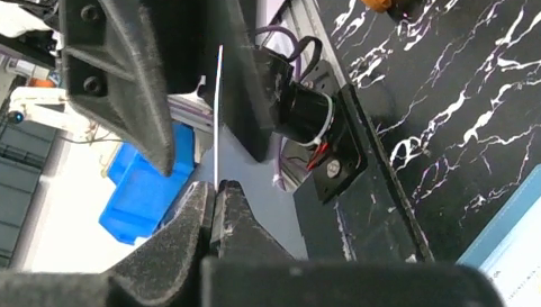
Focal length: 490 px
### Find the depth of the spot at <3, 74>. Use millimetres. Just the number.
984

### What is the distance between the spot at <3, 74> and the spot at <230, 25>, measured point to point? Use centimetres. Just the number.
97.5

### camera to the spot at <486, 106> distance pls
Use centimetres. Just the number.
37.9

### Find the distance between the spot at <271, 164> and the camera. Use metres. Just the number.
0.660

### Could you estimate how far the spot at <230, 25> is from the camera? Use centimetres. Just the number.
18.4

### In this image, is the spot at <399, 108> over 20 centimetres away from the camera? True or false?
true

